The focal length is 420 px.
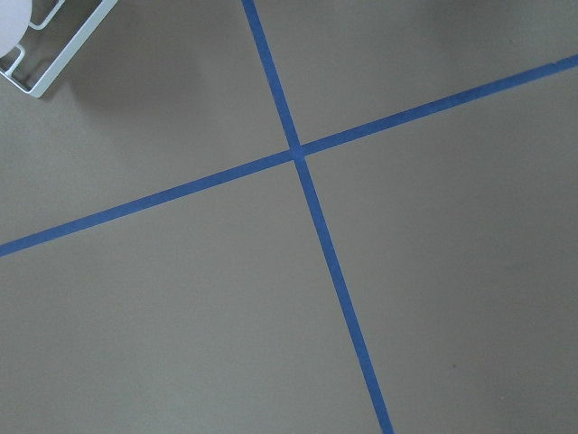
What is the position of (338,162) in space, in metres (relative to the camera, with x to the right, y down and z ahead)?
(0.043, -0.050, 0.369)

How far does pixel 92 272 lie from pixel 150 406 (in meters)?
0.131

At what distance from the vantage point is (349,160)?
1.209 feet

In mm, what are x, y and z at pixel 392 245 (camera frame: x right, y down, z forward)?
(90, 23, 369)

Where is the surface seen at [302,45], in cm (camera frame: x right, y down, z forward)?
(1.1, -15.2, 36.8)

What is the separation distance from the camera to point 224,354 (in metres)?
0.375

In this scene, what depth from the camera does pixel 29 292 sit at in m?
0.379

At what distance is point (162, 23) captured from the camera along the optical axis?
0.371 meters

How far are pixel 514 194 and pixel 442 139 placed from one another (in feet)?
0.259

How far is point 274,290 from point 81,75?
0.844ft

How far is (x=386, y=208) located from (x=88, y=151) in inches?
10.62

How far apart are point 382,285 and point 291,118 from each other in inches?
6.57

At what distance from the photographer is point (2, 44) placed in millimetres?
292

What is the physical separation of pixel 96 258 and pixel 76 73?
0.166 metres

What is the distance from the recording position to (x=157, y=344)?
37.7 cm

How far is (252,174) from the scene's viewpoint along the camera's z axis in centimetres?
37.1

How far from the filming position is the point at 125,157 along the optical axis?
0.374 metres

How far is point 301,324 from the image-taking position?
0.373m
